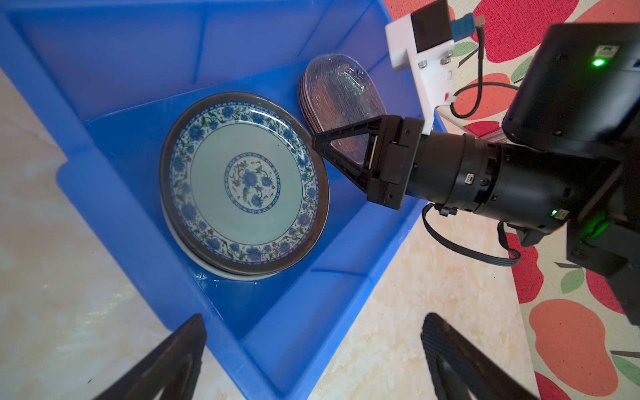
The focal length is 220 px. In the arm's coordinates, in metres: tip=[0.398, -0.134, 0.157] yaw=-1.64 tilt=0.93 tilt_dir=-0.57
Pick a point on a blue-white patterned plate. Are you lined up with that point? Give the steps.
Blue-white patterned plate: pixel (238, 183)
Where the gripper would land if lowered vertically: (230, 298)
Offset right in the picture: about -0.011 m, after correcting for the viewing angle (in raw pixels, the point is right of the landing spot)
Offset up in the picture: about 0.092 m
Picture right, in the arm's axes = (cos(yaw), sin(yaw)) = (cos(-1.64), sin(-1.64)) = (-0.069, -0.998)
Picture up, in the arm's axes = (-sin(yaw), cos(yaw)) = (0.998, -0.069)
Move = offset right * picture right + offset up * picture up = -0.011 * (-0.069, -0.998) + 0.092 * (0.998, -0.069) = (0.093, 0.005) m
New position = tip + move = (0.398, -0.134) + (0.093, 0.005) = (0.491, -0.129) m
Distance to move = sqrt(0.093^2 + 0.005^2) = 0.093 m
Lined up (within 0.02 m)? 0.093 >= 0.02, so no
